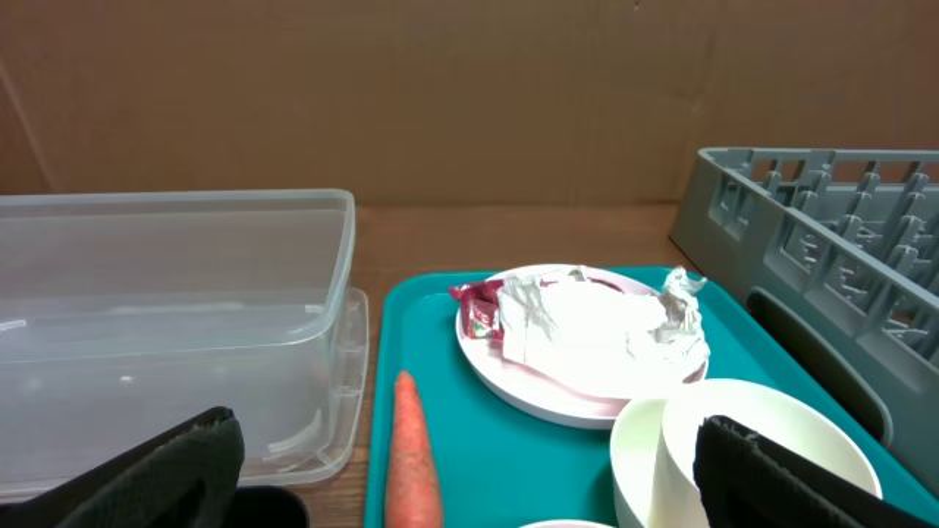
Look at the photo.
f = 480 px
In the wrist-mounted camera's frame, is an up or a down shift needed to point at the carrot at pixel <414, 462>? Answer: down
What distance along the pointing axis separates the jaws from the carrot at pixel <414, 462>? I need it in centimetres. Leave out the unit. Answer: 11
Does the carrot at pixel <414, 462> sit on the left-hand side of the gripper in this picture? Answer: yes
